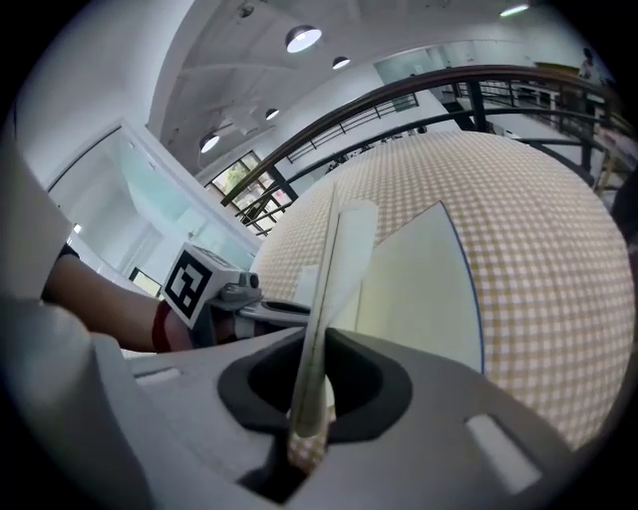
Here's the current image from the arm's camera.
**Does the spot at (223, 315) fall at a range of less than 0.22 m from the camera? Return a boolean.**
true

**Compute the depth of the spot at (242, 227) in camera coordinates. Answer in m.**
1.64

**distance the spot at (290, 144) and the spot at (364, 127)
Answer in m.**
6.73

